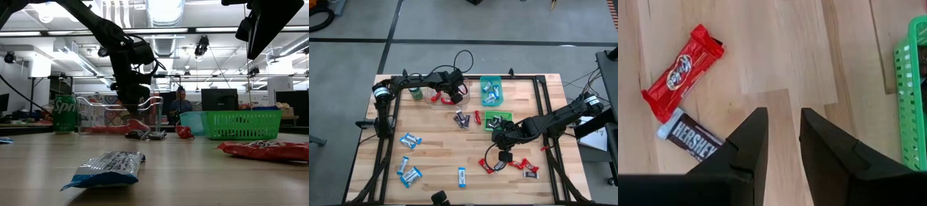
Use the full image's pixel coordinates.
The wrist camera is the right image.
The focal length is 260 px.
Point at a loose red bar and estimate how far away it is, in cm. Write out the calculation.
Location: (683, 72)
Edge pixels: (651, 110), (712, 37)
Size in pixels = √((712 − 651)² + (110 − 37)²) = 95 px
Real size ≈ 8.6 cm
Distance = focal length × real size / size in pixels = 260 × 8.6 / 95 = 23.5 cm
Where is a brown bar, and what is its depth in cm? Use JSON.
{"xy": [691, 138], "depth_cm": 23.6}
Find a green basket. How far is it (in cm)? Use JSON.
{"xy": [905, 80], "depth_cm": 20.8}
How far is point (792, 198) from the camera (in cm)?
23.7
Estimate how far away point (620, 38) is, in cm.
25.3
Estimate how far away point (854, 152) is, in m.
0.07
